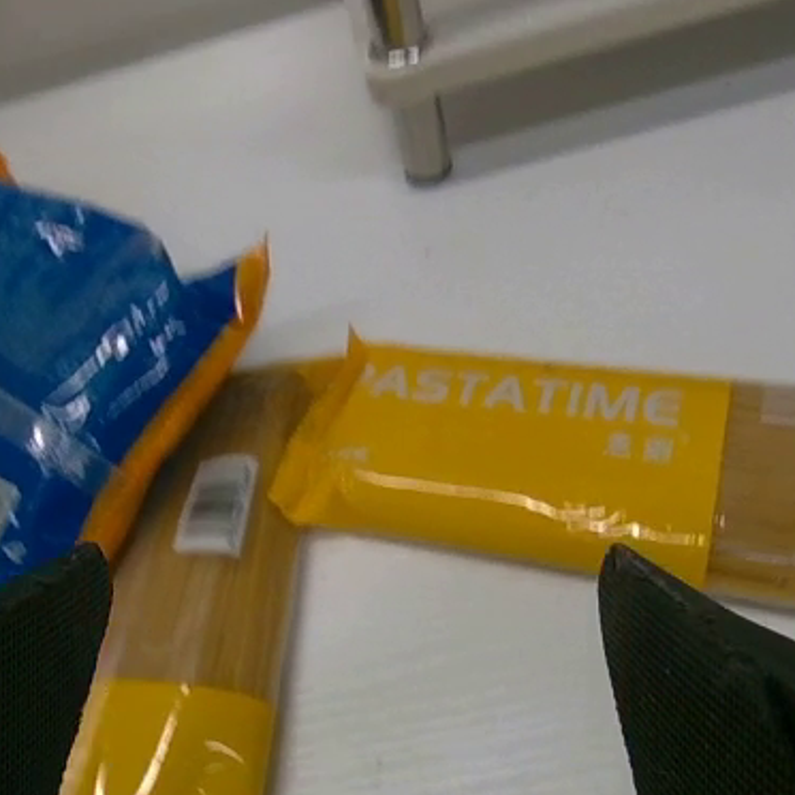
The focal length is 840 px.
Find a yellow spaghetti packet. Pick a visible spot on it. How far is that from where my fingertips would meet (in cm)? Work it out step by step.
Where the fingertips would meet: pixel (348, 557), depth ≈ 14.9 cm
Yellow spaghetti packet: pixel (522, 460), depth ≈ 29.2 cm
Ahead = object depth − fingertip depth = 29.2 − 14.9 = 14.3 cm
Right of the fingertips ≈ 5.5 cm
Down from the fingertips ≈ -1.8 cm
Straight-line distance = √(ahead² + right² + down²) = √(14.3² + 5.5² + (-1.8)²) = 15.4 cm
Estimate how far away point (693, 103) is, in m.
0.419
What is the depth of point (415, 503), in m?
0.298
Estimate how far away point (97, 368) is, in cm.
28.8
